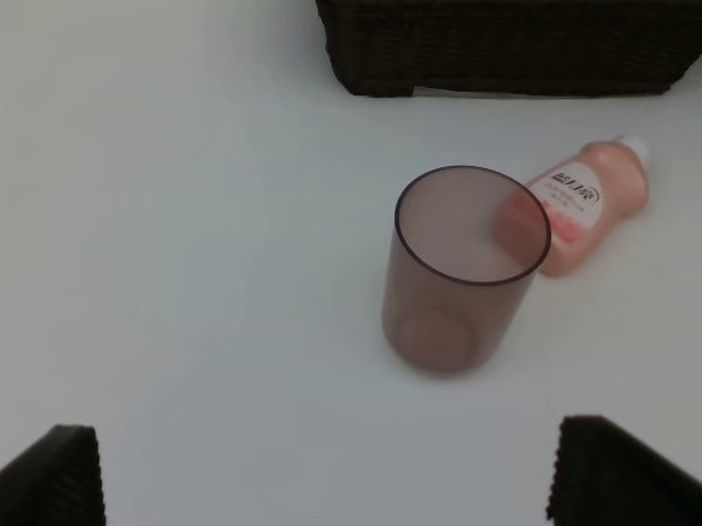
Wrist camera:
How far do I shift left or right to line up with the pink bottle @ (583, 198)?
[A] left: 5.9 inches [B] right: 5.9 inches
B

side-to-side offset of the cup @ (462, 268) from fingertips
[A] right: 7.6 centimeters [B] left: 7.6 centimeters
A

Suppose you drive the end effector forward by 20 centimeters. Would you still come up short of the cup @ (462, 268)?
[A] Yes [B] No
A

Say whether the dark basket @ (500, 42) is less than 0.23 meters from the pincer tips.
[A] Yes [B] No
B

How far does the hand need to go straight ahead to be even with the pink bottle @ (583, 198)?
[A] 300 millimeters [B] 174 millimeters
A

